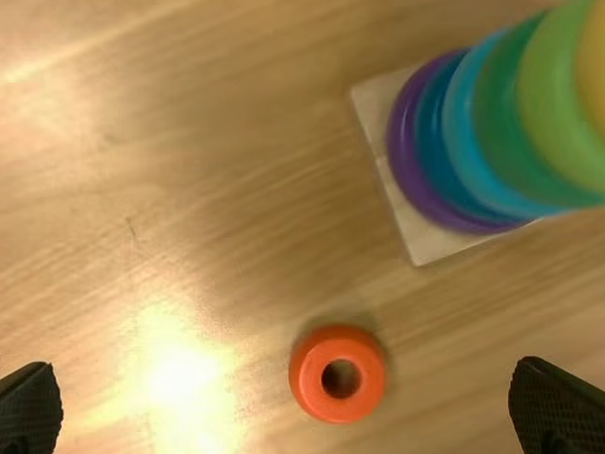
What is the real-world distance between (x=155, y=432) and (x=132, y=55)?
0.585ft

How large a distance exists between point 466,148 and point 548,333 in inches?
5.25

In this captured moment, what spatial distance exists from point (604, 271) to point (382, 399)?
125 millimetres

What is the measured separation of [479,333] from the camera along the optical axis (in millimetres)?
233

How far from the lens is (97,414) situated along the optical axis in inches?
8.63

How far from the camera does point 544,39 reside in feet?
0.384

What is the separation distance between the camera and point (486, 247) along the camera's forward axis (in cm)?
23.3

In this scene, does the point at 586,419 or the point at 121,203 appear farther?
the point at 121,203

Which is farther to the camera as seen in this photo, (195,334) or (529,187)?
(195,334)

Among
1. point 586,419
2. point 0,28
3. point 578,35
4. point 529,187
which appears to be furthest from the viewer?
point 0,28

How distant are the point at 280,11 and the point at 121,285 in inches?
5.90

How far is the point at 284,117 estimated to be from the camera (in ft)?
0.733

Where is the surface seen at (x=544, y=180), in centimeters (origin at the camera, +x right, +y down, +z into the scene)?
(6.4, -1.2, 12.8)

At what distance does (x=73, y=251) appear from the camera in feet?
0.711

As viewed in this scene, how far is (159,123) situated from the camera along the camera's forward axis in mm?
219

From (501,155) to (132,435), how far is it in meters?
0.199

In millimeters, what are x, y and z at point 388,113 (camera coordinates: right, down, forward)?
(37, -49, 207)

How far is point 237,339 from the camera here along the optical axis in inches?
8.81

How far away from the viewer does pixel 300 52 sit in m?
0.223

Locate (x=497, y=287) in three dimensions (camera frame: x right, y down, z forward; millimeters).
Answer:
(94, 29, 234)

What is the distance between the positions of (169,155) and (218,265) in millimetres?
56

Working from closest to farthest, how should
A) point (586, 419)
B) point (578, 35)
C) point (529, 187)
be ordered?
point (586, 419), point (578, 35), point (529, 187)
